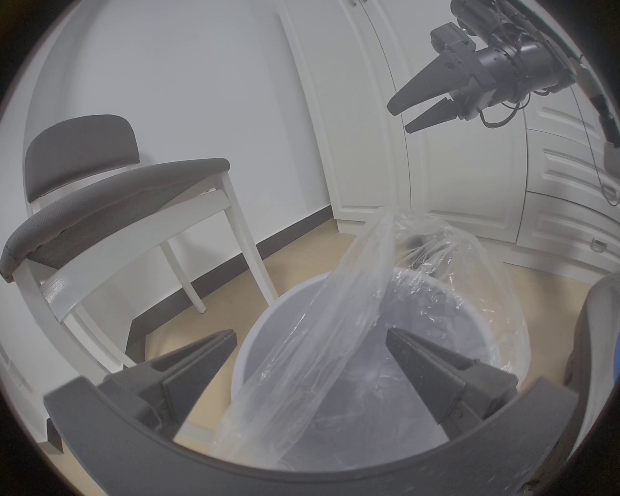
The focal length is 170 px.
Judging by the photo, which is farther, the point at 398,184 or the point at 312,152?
the point at 312,152

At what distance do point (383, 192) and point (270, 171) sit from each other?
0.557m

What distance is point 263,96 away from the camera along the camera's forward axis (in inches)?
26.35

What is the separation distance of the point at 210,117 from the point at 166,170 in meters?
0.657

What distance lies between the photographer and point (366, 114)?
0.495 meters

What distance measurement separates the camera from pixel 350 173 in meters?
0.676

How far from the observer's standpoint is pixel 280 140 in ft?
2.638

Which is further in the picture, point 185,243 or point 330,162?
point 330,162

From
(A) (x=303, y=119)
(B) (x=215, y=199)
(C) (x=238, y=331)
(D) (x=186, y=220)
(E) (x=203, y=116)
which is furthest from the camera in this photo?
(A) (x=303, y=119)

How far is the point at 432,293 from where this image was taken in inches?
6.08

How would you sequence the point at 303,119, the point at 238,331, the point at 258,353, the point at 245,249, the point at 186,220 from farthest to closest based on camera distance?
the point at 303,119 > the point at 238,331 > the point at 245,249 > the point at 186,220 > the point at 258,353

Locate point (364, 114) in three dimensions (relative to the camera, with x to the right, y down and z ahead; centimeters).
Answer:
(20.3, -49.5, 49.8)

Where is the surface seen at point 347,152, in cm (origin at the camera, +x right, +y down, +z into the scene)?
(15.9, -40.1, 63.4)

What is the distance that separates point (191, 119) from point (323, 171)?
2.652ft

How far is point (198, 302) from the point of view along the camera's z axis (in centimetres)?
55.4

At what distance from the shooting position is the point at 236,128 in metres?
0.635

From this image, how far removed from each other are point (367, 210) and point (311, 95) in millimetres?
583

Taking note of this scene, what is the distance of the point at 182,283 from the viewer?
507 millimetres

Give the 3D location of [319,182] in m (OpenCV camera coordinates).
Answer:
(0.066, -0.431, 1.053)

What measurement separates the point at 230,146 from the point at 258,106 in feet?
0.914

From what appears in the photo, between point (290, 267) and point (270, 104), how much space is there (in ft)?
2.834

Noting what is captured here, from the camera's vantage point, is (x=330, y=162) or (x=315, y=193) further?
(x=315, y=193)

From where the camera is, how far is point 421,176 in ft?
1.575
